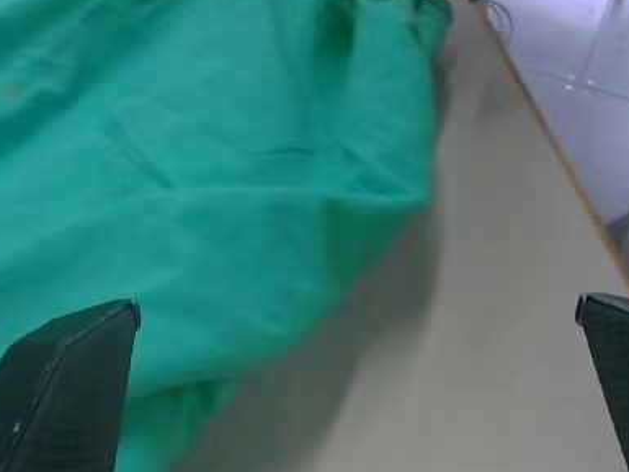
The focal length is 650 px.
Query: Please tell me the depth of the spot at x=87, y=146 as seen from the camera. Reply in plain English.
Result: The camera is 25.3 cm from the spot at x=87, y=146.
Query: For this image, determine the depth of the spot at x=172, y=433. Reply in plain English.
Result: Close to 17.2 cm.
Query: Depth estimate for the spot at x=162, y=278, please. Reply in plain English.
Result: Roughly 17.5 cm.
Query: What's the as-the-crow-flies distance from the spot at x=396, y=106 to the spot at x=87, y=146? Reply in plain English.
Result: Estimated: 12.2 cm.
Query: Report the point-to-point distance between the spot at x=23, y=141 and the spot at x=162, y=278. Reply in plain English.
Result: My estimate is 12.5 cm.
Query: Along the viewing direction, how far away is the spot at x=23, y=141? Reply in plain English.
Result: 25.9 cm from the camera.
Query: Compare the depth of the spot at x=355, y=200 and the spot at x=396, y=106. Which is farther? Reply in plain English.
Result: The more distant is the spot at x=396, y=106.
